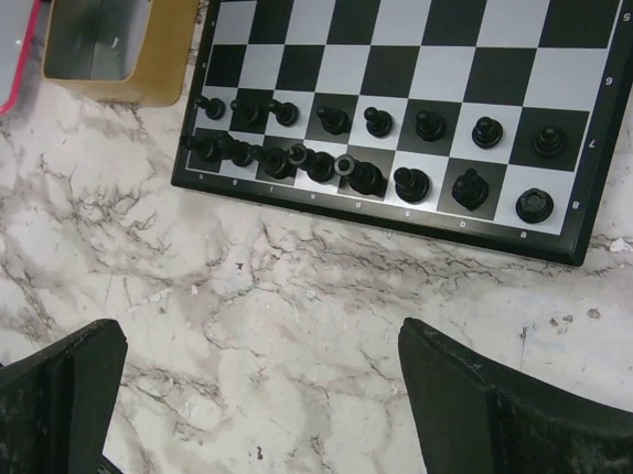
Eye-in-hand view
How far should the end effector advance along its axis to be level with the board @ x=525, y=63? Answer in centimetres. 16.8cm.
Relative to the gripper, how far over to the left or right is the board @ x=525, y=63? Answer in centimetres. Right by 14.1cm.
